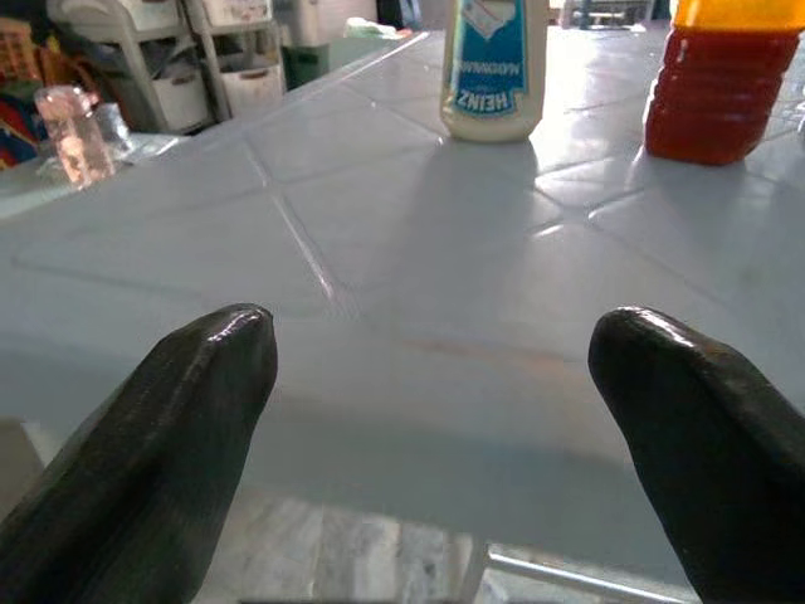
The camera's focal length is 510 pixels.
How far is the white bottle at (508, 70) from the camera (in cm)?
27.5
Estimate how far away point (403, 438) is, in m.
0.12
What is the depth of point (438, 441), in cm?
11.9
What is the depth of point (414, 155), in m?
0.28
